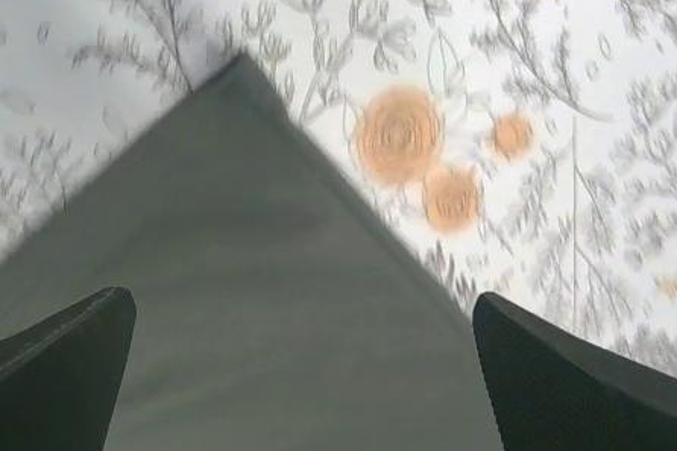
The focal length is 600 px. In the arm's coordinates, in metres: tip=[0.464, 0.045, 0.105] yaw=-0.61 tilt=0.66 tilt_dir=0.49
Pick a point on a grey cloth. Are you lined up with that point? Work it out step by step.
Grey cloth: pixel (304, 444)
Spot straight below the gripper: (223, 214)
Error right in the image ≈ 0.035 m
Error up in the image ≈ -0.116 m
Image right, in the arm's axes = (cos(yaw), sin(yaw)) = (cos(-0.61), sin(-0.61)) = (0.820, -0.573)
Image up, in the arm's axes = (-sin(yaw), cos(yaw)) = (0.573, 0.820)
Move = error right × image right + error up × image up = 0.035 × (0.820, -0.573) + (-0.116) × (0.573, 0.820) = (-0.038, -0.115) m
New position = tip + move = (0.464, 0.045) + (-0.038, -0.115) = (0.426, -0.070) m
Distance to move = √((-0.038)² + (-0.115)²) = 0.121 m
Lined up (within 0.02 m)? 0.121 ≥ 0.02, so no
